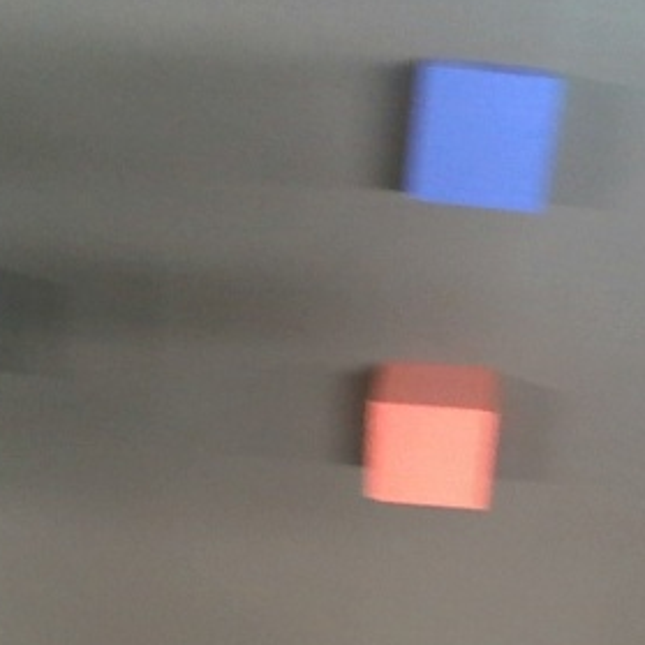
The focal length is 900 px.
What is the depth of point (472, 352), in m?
0.52
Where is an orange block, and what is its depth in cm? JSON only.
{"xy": [431, 412], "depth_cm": 46.7}
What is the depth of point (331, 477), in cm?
56.3
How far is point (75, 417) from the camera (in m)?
0.56
